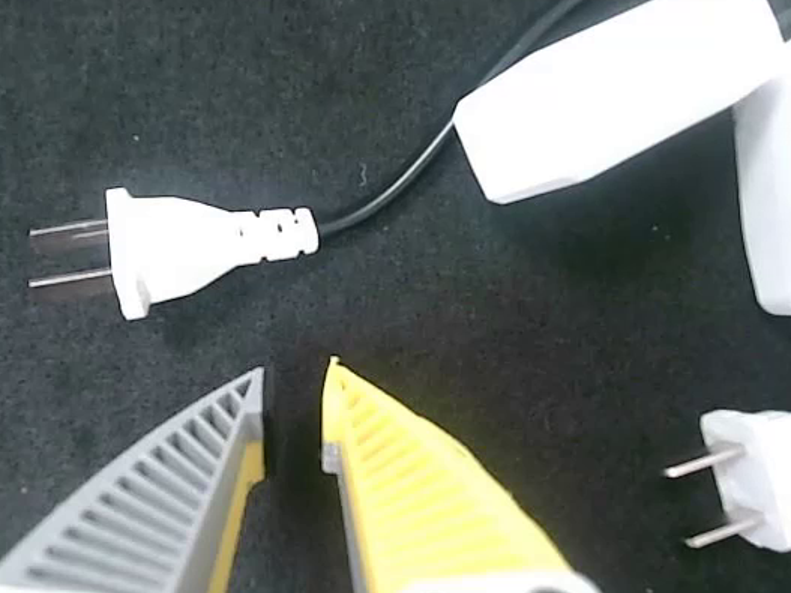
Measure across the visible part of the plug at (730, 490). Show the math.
Real span ~ 2.3 cm
Edge pixels: (730, 410), (730, 536)
Span in pixels = 536 - 410 = 126 px
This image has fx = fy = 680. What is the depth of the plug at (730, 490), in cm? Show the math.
Distance from the camera = focal length * real span / span in pixels = 680 * 2.3 / 126 = 12.4 cm
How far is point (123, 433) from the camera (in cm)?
13.6
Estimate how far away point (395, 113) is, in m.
0.14
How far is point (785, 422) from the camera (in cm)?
12.3
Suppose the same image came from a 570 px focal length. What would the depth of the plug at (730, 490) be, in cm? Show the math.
Distance from the camera = focal length * real span / span in pixels = 570 * 2.3 / 126 = 10.4 cm
